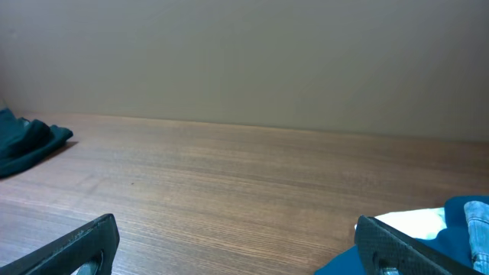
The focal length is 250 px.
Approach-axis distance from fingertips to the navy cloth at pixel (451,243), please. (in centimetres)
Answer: 12.6 centimeters
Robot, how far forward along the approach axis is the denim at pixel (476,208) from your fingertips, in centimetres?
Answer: 16.5 centimeters
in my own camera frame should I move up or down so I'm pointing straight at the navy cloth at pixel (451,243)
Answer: Down
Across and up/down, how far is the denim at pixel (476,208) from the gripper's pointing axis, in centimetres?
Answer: Right: 28.2 centimeters; down: 13.2 centimeters
